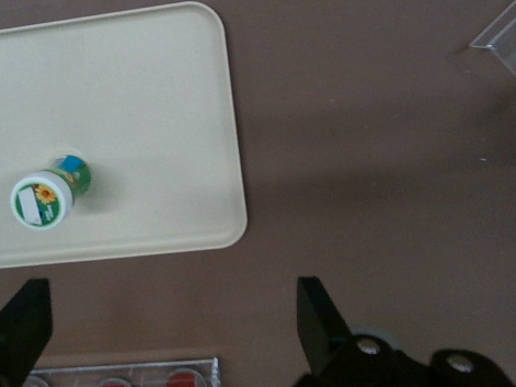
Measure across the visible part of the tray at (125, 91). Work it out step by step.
True span ≈ 27.1 cm
Edges: (44, 24), (74, 260)
Span in the image = √((74 - 44)² + (260 - 24)²) = 238 px
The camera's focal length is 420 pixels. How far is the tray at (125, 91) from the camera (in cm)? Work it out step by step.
Depth = focal length × true span / span in the image = 420 × 27.1 / 238 = 47.8 cm
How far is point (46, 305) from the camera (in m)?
0.138
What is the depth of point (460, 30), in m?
0.418
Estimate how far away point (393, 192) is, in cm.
46.1
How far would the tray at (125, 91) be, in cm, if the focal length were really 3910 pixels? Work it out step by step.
Depth = focal length × true span / span in the image = 3910 × 27.1 / 238 = 445.2 cm
